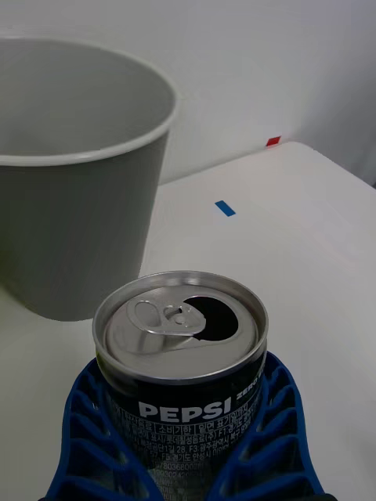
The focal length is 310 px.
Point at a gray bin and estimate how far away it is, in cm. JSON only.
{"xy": [64, 197], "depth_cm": 19.7}
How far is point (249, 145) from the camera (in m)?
0.631
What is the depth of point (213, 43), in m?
0.417
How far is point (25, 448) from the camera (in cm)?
26.5
